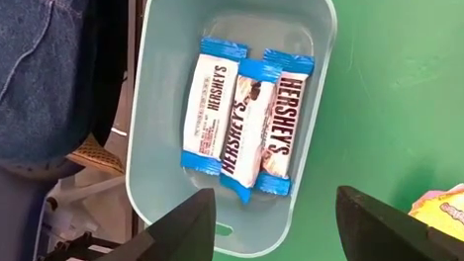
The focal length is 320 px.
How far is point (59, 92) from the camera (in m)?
0.282
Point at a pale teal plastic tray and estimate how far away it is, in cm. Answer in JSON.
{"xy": [274, 16], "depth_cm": 20.8}
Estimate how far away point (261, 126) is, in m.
0.217
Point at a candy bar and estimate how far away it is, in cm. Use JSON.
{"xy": [223, 52], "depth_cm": 21.9}
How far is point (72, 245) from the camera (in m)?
0.484
